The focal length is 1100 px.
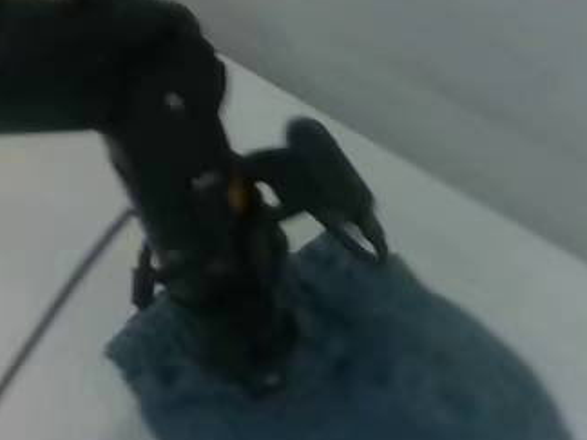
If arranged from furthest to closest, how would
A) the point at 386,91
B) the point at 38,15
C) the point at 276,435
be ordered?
the point at 386,91, the point at 276,435, the point at 38,15

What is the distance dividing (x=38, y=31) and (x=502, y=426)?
0.409 meters

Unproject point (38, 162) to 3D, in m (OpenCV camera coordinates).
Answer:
(-0.210, -0.047, 0.939)

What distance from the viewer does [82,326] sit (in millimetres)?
824

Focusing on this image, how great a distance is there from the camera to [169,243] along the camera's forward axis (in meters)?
0.582

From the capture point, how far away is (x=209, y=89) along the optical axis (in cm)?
53.3

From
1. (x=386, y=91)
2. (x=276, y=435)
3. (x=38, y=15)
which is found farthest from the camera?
(x=386, y=91)

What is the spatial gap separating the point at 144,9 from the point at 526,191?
1.730 ft

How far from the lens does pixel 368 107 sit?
103.8cm

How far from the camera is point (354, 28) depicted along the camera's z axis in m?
0.976

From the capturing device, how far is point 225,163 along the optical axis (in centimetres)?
56.3

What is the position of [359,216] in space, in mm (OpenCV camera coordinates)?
(39, -2, 646)

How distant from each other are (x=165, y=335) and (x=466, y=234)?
0.257 meters

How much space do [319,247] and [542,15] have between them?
9.29 inches

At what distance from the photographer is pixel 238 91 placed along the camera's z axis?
1013 millimetres

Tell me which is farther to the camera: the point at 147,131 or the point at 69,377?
the point at 69,377

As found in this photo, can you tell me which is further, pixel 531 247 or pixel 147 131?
pixel 531 247

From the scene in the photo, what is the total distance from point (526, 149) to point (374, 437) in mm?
316

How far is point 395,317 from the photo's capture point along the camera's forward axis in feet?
2.558

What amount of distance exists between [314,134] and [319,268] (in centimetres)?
20.4

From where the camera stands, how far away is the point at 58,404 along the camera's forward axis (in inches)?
30.72

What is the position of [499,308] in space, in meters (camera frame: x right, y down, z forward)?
(0.156, 0.067, 0.824)

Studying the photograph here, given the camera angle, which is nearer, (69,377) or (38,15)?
(38,15)
